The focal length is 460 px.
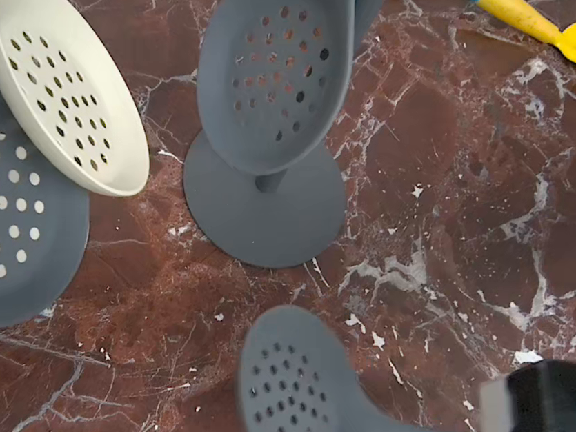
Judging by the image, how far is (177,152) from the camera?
0.388 meters

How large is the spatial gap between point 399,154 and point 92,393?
334 mm

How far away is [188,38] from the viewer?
0.443 m

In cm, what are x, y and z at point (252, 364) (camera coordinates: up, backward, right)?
(-8.3, -26.9, -2.2)

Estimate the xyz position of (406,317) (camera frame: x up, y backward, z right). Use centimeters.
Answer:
(-7.9, -39.1, 9.2)

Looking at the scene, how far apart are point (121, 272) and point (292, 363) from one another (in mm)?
140

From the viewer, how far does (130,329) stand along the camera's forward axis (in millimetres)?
311

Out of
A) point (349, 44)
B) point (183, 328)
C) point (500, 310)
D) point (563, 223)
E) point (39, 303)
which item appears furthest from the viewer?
point (563, 223)

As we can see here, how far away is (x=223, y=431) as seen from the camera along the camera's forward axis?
0.995 feet

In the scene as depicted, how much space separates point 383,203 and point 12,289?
32.0 centimetres

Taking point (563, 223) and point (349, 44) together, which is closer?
point (349, 44)

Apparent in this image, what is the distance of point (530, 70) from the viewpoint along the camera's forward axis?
57.7cm

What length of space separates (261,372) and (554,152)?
0.409 m

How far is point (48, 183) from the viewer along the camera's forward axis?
0.707 ft

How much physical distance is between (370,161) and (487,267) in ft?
0.437

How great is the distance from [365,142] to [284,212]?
0.375ft

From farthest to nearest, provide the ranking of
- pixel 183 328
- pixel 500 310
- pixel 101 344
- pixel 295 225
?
pixel 500 310 > pixel 295 225 > pixel 183 328 > pixel 101 344

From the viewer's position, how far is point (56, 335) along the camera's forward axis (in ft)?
0.958

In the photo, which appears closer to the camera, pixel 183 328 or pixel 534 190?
pixel 183 328

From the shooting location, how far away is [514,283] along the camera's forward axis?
17.41 inches

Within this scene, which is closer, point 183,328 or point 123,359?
point 123,359

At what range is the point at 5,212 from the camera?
194 mm

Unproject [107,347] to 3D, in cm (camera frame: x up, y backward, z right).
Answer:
(-8.6, -30.0, -12.6)
